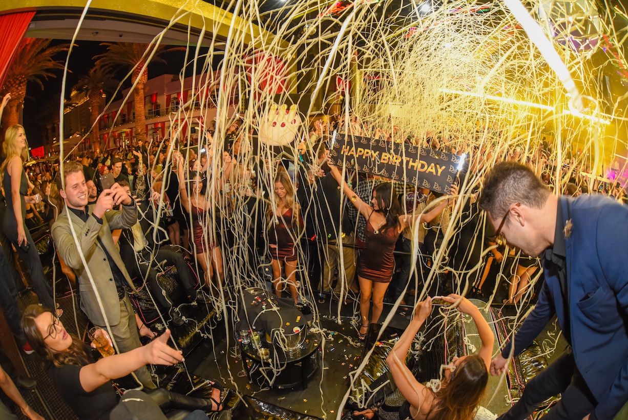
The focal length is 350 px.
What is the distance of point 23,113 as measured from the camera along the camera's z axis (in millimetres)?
4801

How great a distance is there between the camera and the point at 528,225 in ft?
3.87

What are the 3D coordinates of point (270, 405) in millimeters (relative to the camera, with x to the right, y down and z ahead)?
(-278, 1239, 2197)

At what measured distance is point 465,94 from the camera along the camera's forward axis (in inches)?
74.0

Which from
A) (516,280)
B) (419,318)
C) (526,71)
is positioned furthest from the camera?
(516,280)

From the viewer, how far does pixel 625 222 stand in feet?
3.39

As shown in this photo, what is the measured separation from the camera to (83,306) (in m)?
2.34

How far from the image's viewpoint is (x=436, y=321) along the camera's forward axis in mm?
2797

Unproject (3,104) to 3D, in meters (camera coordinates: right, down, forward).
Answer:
(-1.12, -0.38, 1.24)

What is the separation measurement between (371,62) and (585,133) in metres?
5.38

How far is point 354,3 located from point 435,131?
456 cm

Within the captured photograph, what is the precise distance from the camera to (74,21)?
4254mm

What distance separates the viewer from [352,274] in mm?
3820

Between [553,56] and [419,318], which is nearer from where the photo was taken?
[553,56]

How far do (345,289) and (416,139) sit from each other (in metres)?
2.61

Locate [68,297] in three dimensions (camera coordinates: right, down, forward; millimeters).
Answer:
(-2239, 794, 3156)

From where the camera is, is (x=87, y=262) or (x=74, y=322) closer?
(x=87, y=262)

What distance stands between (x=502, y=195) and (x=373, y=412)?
1.58 metres

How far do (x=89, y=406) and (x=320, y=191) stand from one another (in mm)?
2553

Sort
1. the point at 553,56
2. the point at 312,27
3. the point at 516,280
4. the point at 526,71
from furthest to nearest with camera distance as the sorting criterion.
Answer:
the point at 516,280, the point at 526,71, the point at 312,27, the point at 553,56

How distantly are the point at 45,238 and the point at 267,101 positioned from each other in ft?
13.7

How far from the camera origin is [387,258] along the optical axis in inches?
117
